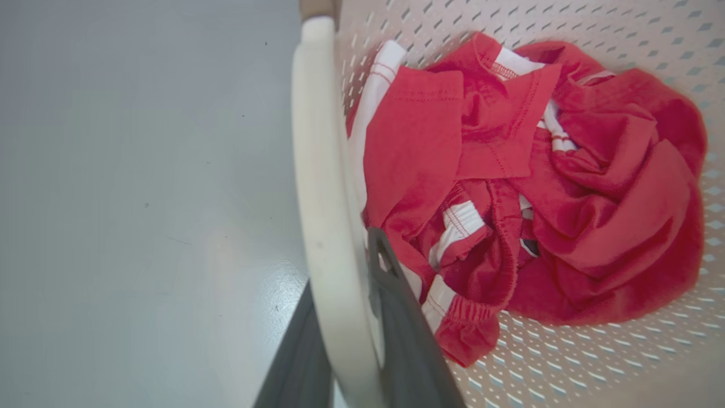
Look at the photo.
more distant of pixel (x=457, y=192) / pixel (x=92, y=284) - pixel (x=92, y=284)
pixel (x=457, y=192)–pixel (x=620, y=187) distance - 4.3 inches
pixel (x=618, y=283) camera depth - 7.4 inches
